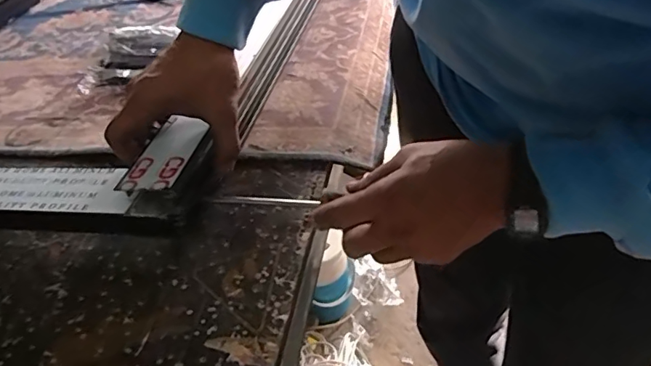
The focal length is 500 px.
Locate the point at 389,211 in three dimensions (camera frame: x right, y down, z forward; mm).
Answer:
(47, 21, 365)

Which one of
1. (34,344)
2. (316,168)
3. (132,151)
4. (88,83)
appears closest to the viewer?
(34,344)

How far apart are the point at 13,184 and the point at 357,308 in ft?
3.02

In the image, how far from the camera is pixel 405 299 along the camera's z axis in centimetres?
126.5

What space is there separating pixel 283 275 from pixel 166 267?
111 millimetres

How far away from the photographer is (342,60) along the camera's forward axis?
690mm

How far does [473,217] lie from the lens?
0.36 m

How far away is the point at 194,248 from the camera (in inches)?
18.22

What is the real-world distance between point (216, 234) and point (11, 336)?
0.607ft

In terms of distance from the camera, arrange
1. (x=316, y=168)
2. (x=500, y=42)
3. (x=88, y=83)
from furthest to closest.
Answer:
1. (x=88, y=83)
2. (x=316, y=168)
3. (x=500, y=42)

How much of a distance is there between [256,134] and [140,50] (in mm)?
290

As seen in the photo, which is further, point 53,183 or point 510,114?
point 53,183

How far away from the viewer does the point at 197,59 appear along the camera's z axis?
43.6 cm

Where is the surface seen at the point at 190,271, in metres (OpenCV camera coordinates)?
(-0.120, 0.079, 0.442)

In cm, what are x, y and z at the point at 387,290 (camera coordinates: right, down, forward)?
(15.8, 27.4, 126.3)

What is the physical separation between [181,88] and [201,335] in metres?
0.21

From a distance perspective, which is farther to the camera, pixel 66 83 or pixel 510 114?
pixel 66 83

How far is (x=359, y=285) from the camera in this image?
1297 mm

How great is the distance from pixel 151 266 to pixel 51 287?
91 millimetres

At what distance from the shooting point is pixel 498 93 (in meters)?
0.44

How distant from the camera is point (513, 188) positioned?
1.142 feet

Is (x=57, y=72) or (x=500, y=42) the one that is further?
(x=57, y=72)

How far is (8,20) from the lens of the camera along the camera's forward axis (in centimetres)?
96.2
